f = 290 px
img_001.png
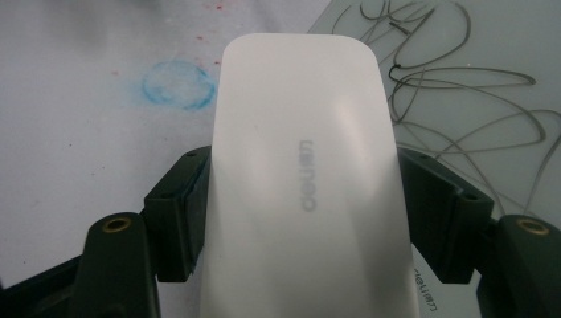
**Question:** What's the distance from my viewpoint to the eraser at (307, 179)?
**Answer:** 8.9 cm

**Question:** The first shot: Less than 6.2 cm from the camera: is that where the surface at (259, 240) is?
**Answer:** no

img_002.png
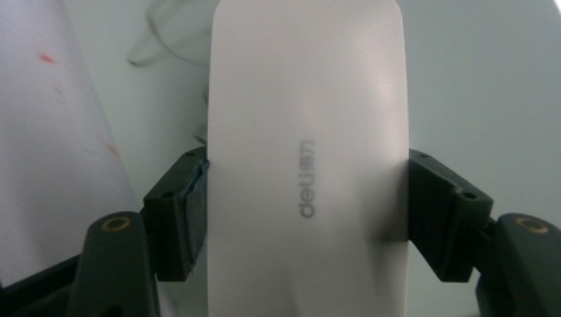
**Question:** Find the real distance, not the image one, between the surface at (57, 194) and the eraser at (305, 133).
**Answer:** 9.0 cm

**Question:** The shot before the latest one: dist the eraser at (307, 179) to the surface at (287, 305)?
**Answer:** 3.7 cm

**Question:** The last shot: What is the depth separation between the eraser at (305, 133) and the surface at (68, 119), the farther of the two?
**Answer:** 2.8 cm

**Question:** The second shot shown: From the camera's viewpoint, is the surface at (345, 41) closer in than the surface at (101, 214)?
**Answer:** yes

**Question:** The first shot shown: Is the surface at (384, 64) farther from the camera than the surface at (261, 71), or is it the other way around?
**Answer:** the surface at (384, 64)

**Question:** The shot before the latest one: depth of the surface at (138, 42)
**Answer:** 21.2 cm

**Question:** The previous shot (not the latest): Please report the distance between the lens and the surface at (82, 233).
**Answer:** 14.3 cm

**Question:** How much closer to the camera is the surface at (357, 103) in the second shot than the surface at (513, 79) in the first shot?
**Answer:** 4.1 cm

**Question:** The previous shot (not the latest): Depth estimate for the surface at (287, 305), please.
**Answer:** 8.1 cm

